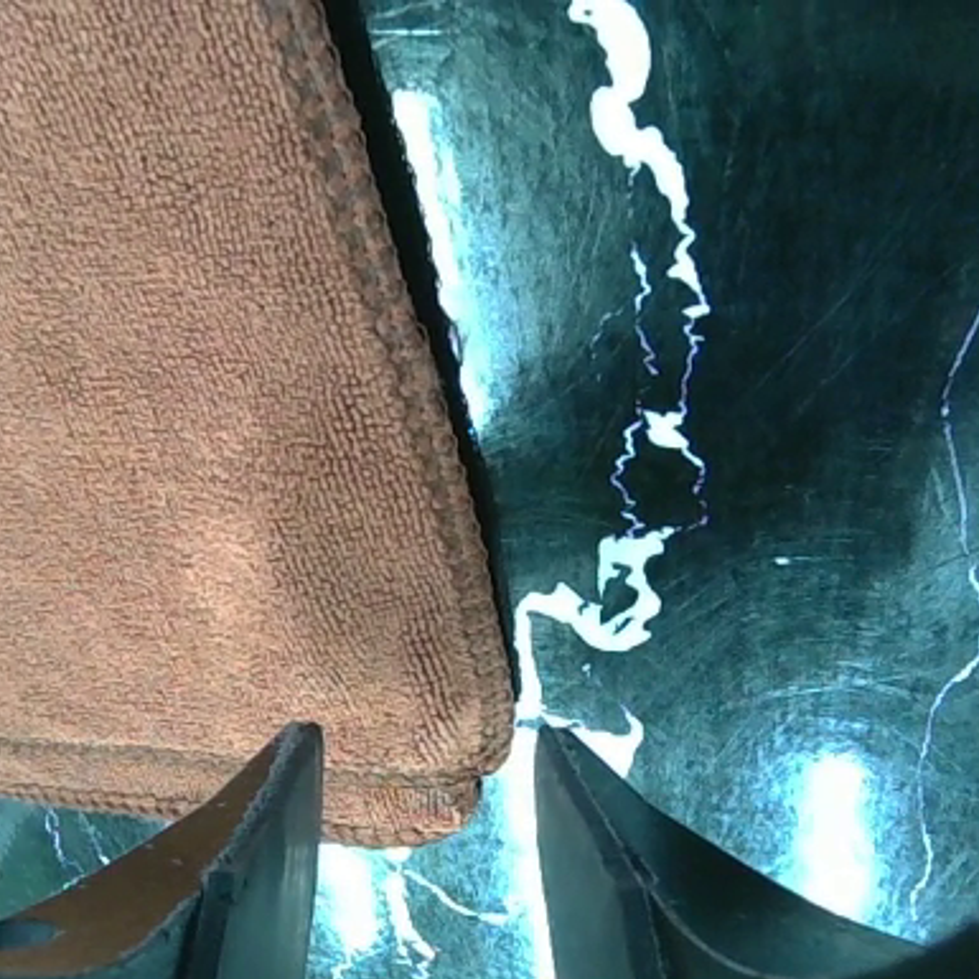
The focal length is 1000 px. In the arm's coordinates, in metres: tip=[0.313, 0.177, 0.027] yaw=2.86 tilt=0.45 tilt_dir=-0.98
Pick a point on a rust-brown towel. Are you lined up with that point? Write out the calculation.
Rust-brown towel: pixel (39, 476)
Going straight down, the gripper lands at: (465, 681)
Error right in the picture ≈ -0.078 m
Error up in the picture ≈ 0.025 m
Picture right, in the arm's axes = (cos(yaw), sin(yaw)) = (cos(2.86), sin(2.86)) = (-0.961, 0.278)
Picture up, in the arm's axes = (-sin(yaw), cos(yaw)) = (-0.278, -0.961)
Move = error right * picture right + error up * picture up = -0.078 * (-0.961, 0.278) + 0.025 * (-0.278, -0.961) = (0.068, -0.046) m
Goal = tip + move = (0.313, 0.177) + (0.068, -0.046) = (0.381, 0.131) m
Distance to move = sqrt(0.068^2 + (-0.046)^2) = 0.082 m
Lined up (within 0.02 m)? 0.082 >= 0.02, so no
